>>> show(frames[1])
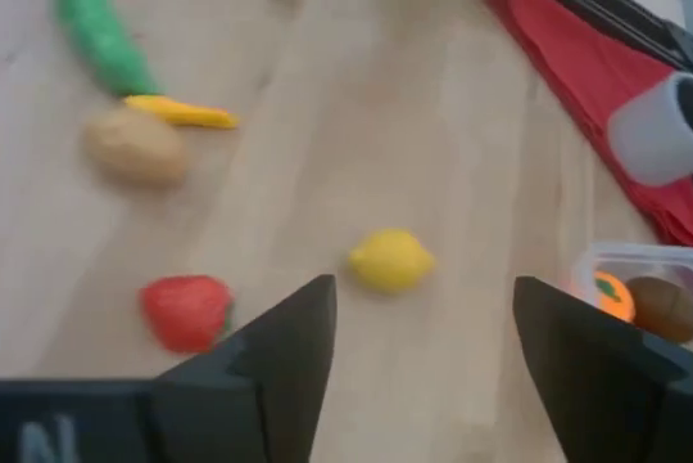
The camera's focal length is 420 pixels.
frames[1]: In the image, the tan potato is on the left.
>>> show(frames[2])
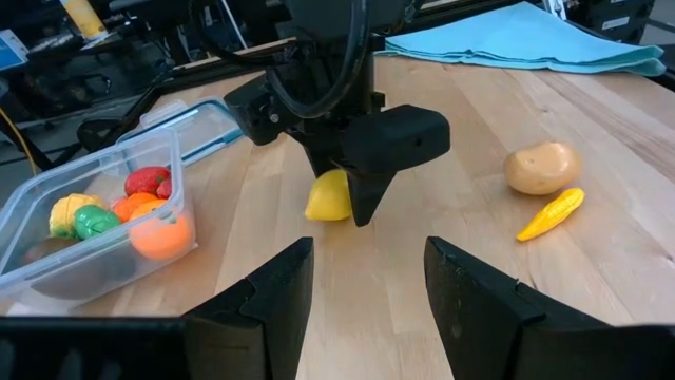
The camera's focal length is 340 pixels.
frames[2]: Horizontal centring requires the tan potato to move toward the left.
